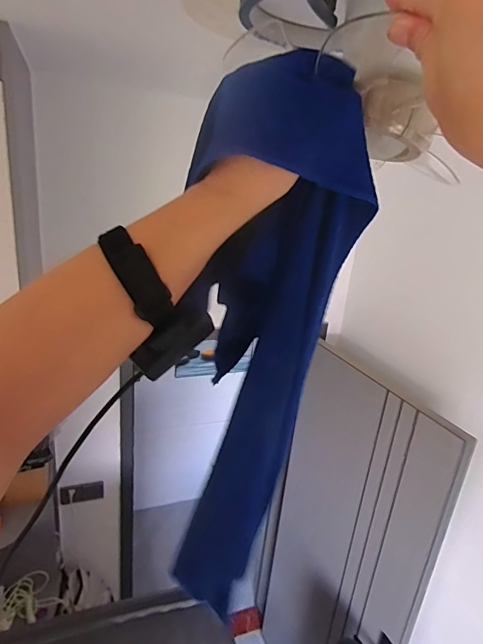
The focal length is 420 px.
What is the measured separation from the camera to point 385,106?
34.0 cm

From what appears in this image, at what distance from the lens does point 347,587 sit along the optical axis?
1678mm

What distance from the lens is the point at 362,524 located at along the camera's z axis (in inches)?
62.19

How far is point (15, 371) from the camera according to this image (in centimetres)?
24.9

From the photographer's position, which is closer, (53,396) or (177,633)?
(53,396)

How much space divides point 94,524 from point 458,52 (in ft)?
6.659

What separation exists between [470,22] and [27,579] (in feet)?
5.900

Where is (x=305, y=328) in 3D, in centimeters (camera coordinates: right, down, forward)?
(5.5, 0.6, 35.8)

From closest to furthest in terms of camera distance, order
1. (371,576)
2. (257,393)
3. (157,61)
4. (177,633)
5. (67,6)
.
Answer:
1. (257,393)
2. (67,6)
3. (157,61)
4. (177,633)
5. (371,576)

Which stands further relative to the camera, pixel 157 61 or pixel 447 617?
pixel 447 617

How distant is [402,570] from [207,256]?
61.43 inches

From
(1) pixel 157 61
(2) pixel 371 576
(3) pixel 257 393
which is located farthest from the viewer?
(2) pixel 371 576

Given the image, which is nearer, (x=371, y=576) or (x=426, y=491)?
(x=426, y=491)

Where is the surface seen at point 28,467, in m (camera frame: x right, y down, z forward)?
(-0.623, 0.426, 1.222)

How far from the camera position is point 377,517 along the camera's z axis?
151.9cm

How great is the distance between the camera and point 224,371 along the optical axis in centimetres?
38.1

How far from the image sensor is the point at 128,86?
102.2cm

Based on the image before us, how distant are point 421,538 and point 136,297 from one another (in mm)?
1464

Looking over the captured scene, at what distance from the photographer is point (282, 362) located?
1.143ft

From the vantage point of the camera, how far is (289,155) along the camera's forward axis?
12.31 inches

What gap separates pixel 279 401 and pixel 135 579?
80.35 inches

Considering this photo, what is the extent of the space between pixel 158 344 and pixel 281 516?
2.113 meters

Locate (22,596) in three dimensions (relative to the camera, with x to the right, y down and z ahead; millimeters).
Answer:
(-713, 890, 1355)
